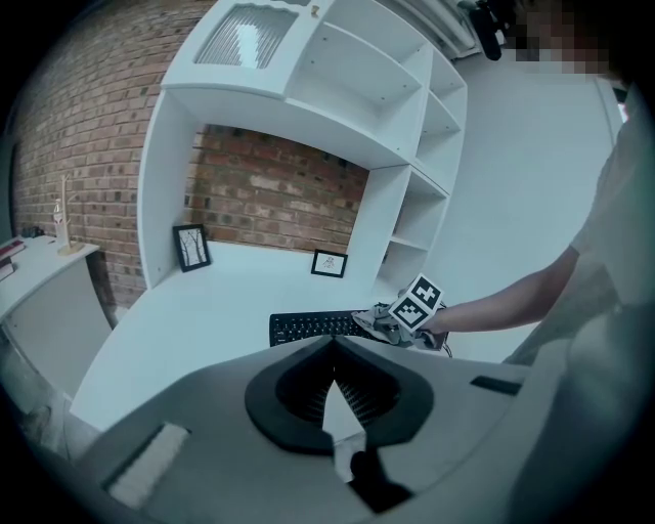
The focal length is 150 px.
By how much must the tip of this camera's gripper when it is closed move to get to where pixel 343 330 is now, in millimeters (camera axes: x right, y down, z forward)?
(26, 123, 256)

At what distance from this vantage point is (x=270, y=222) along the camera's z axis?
25.18 inches

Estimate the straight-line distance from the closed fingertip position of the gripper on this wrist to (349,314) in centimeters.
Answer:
34.2

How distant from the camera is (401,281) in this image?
29.20 inches

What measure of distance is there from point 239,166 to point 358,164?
1.596ft

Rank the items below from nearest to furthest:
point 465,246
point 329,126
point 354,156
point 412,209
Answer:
point 329,126 < point 354,156 < point 465,246 < point 412,209

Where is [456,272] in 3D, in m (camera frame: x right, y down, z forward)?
(0.597, 0.062, 0.605)

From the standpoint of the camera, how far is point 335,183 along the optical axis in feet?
2.204

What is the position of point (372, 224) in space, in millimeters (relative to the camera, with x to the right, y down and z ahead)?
(166, -138, 586)

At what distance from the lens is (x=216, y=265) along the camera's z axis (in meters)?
0.516

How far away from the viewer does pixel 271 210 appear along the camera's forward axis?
0.621 m

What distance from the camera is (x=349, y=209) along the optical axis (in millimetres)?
749

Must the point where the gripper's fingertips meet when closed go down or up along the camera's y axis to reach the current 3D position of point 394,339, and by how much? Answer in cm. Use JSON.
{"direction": "down", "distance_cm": 14.2}

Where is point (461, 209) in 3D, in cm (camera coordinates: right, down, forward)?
(63.1, -24.3, 59.2)

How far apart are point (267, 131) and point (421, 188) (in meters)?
0.646

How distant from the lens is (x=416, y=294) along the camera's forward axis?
25.8 centimetres

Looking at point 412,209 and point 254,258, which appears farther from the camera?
point 412,209

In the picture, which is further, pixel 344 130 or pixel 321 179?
pixel 321 179

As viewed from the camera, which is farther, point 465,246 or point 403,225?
point 403,225

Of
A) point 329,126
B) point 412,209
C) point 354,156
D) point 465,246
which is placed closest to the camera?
point 329,126

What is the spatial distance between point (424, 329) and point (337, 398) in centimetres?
22.4

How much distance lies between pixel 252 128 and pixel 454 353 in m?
1.019

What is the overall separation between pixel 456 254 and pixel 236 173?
3.354ft

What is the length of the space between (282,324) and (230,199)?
1.762ft

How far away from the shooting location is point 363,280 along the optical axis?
604 millimetres

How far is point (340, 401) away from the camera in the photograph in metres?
0.217

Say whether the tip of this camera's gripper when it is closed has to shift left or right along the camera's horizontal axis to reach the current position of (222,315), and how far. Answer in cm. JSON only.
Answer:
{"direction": "left", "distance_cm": 26.4}
